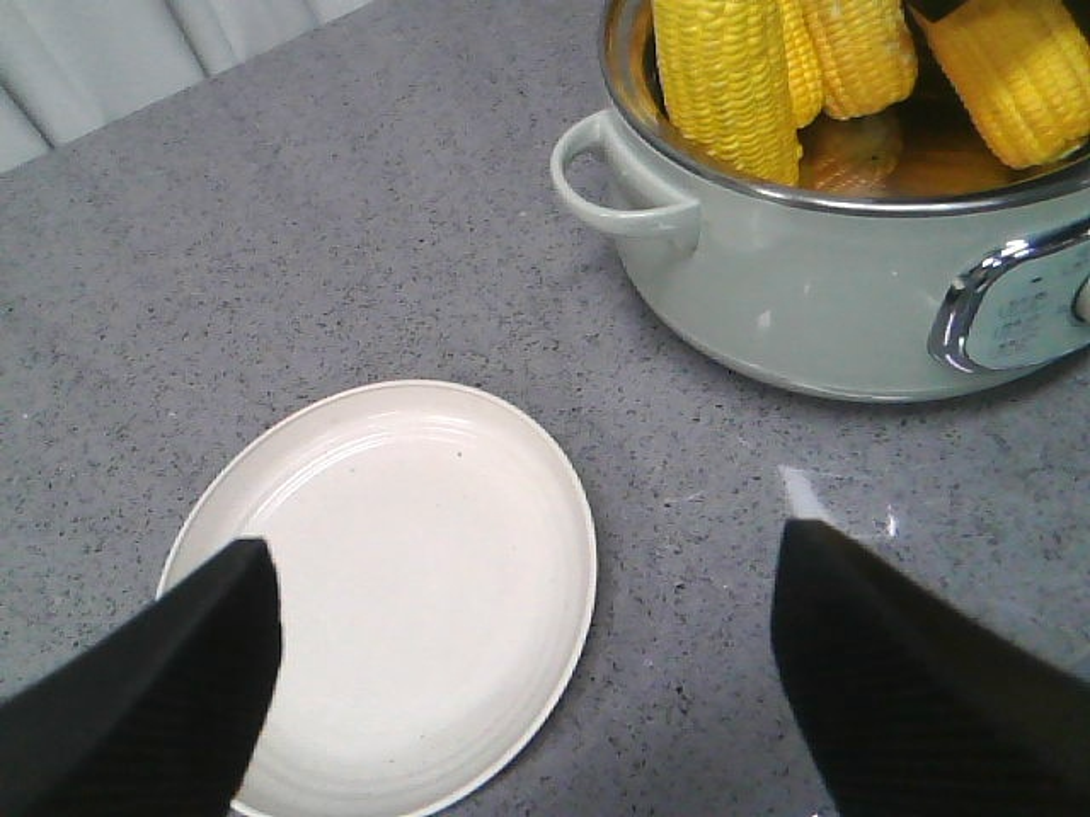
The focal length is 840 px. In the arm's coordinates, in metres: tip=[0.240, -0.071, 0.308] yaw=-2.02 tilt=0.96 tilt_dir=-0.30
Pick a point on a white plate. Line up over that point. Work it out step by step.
White plate: at (421, 514)
Going straight down, the gripper lands at: (643, 793)
Gap right in the picture: about -0.094 m
Gap up in the picture: about 0.118 m
Picture right, in the arm's axes = (cos(yaw), sin(yaw)) = (cos(-2.02), sin(-2.02)) = (-0.434, -0.901)
Picture up, in the arm's axes = (-sin(yaw), cos(yaw)) = (0.901, -0.434)
Move = gap right * picture right + gap up * picture up = -0.094 * (-0.434, -0.901) + 0.118 * (0.901, -0.434) = (0.147, 0.033) m
Goal = tip + move = (0.240, -0.071) + (0.147, 0.033) = (0.387, -0.038) m
Length of the move = sqrt(0.147^2 + 0.033^2) = 0.151 m
Lined up before the move (within 0.02 m)? 0.151 >= 0.02, so no
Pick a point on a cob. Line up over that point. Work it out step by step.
Cob: at (860, 38)
Going straight down, the gripper lands at: (643, 793)
Gap right in the picture: about 0.123 m
Gap up in the picture: about 0.287 m
Picture right, in the arm's axes = (cos(yaw), sin(yaw)) = (cos(-2.02), sin(-2.02)) = (-0.434, -0.901)
Picture up, in the arm's axes = (-sin(yaw), cos(yaw)) = (0.901, -0.434)
Move = gap right * picture right + gap up * picture up = 0.123 * (-0.434, -0.901) + 0.287 * (0.901, -0.434) = (0.205, -0.235) m
Goal = tip + move = (0.240, -0.071) + (0.205, -0.235) = (0.445, -0.306) m
Length of the move = sqrt(0.205^2 + (-0.235)^2) = 0.312 m
Lined up before the move (within 0.02 m)? 0.312 >= 0.02, so no
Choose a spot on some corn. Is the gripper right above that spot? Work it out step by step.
Corn: at (721, 46)
Going straight down, the gripper lands at: (643, 793)
Gap right in the picture: about 0.054 m
Gap up in the picture: about 0.217 m
Picture right, in the arm's axes = (cos(yaw), sin(yaw)) = (cos(-2.02), sin(-2.02)) = (-0.434, -0.901)
Picture up, in the arm's axes = (-sin(yaw), cos(yaw)) = (0.901, -0.434)
Move = gap right * picture right + gap up * picture up = 0.054 * (-0.434, -0.901) + 0.217 * (0.901, -0.434) = (0.172, -0.143) m
Goal = tip + move = (0.240, -0.071) + (0.172, -0.143) = (0.412, -0.214) m
Length of the move = sqrt(0.172^2 + (-0.143)^2) = 0.224 m
Lined up (within 0.02 m)? 0.224 >= 0.02, so no
